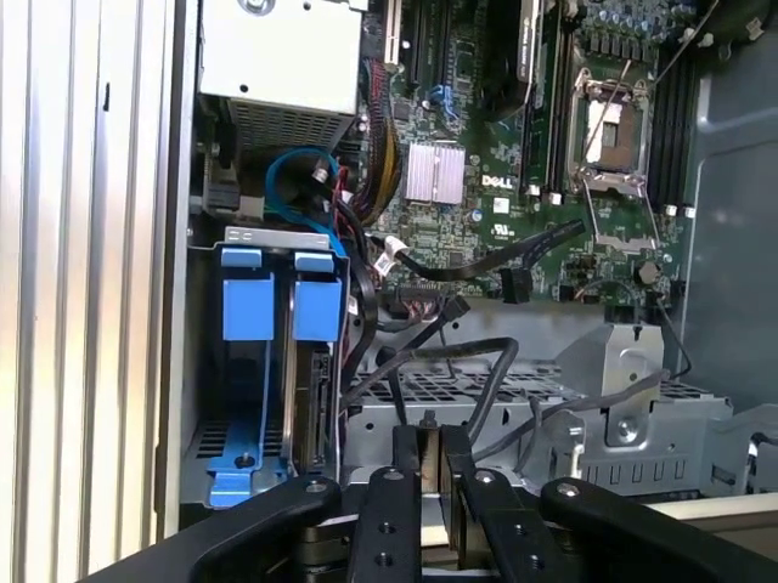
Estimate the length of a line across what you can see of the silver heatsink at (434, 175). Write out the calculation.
Physical span ≈ 4.2 cm
Edge pixels: (432, 202), (437, 145)
Span in the image = √((437 - 432)² + (202 - 145)²) = 57 px
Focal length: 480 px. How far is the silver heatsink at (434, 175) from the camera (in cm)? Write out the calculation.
Distance from the camera = focal length × physical span / span in the image = 480 × 4.2 / 57 = 35.4 cm
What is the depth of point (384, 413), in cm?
28.6
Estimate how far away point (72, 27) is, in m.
0.315
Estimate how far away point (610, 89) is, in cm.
39.6
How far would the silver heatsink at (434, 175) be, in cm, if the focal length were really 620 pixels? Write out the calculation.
Distance from the camera = focal length × physical span / span in the image = 620 × 4.2 / 57 = 45.7 cm
